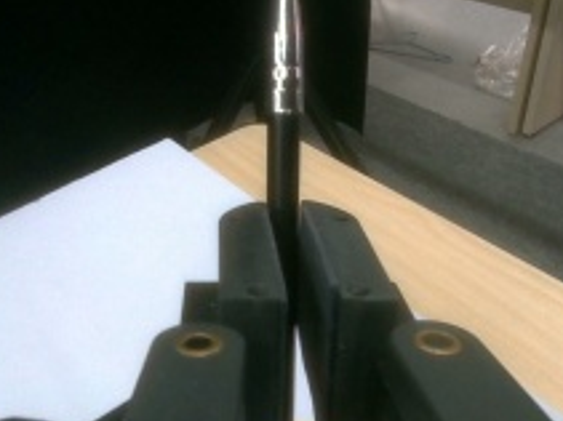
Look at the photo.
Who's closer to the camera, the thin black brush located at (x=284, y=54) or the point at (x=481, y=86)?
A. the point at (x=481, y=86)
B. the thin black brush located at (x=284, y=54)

B. the thin black brush located at (x=284, y=54)

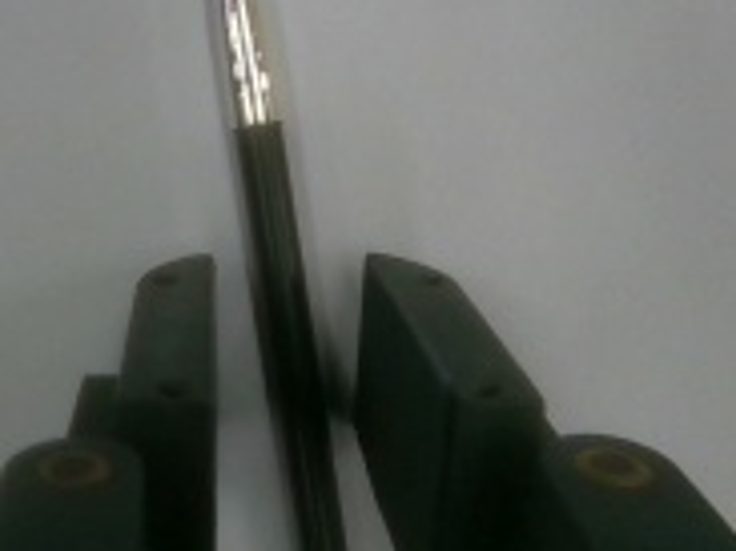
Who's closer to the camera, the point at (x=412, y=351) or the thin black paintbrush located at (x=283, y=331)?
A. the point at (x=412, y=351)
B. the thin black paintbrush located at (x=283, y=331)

A. the point at (x=412, y=351)

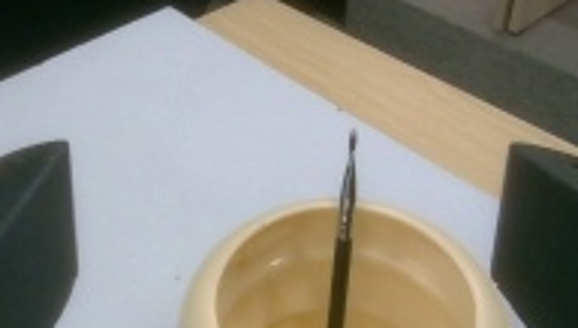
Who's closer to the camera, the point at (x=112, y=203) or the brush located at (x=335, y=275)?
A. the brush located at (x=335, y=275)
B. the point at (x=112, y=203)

A. the brush located at (x=335, y=275)

